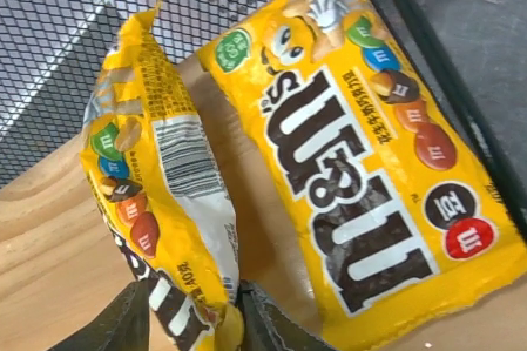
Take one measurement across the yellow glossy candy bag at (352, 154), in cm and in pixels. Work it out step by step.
Actual span ≈ 11.5 cm
Endpoints: (271, 1), (437, 316)
Span in pixels = √((437 - 271)² + (316 - 1)²) = 356 px
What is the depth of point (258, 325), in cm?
10.7
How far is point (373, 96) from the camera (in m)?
0.145
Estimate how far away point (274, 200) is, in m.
0.177
